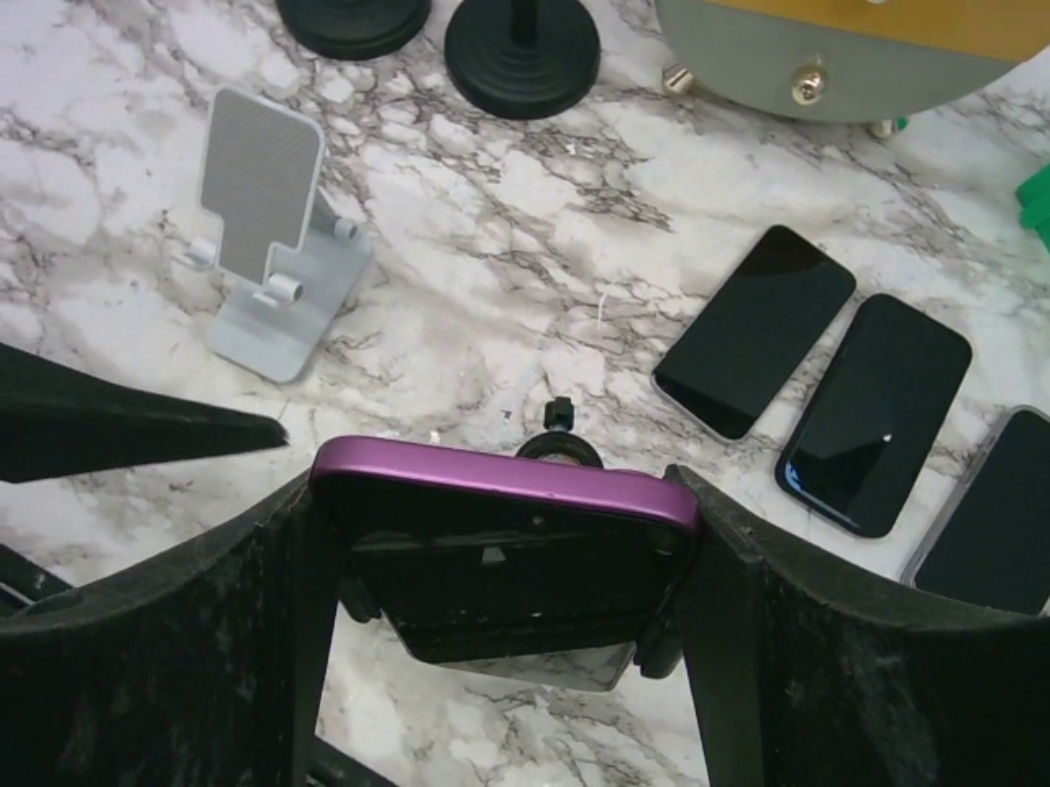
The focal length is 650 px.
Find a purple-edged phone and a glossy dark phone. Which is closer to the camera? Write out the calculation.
Purple-edged phone: at (450, 528), depth ≈ 11.3 cm
Glossy dark phone: at (865, 433), depth ≈ 39.4 cm
Compare the depths: 11.3 < 39.4
Closer to the camera: purple-edged phone
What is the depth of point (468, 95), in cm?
45.1
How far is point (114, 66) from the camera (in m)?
0.451
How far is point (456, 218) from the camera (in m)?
0.431
